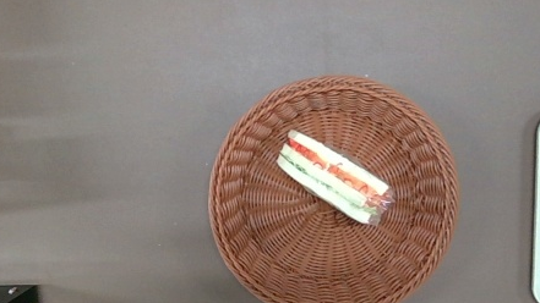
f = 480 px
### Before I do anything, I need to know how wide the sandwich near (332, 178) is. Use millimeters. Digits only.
50

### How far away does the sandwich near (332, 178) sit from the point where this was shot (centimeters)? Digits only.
51.2

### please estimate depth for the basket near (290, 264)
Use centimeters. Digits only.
61.4

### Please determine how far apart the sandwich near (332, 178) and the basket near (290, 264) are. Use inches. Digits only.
6.0

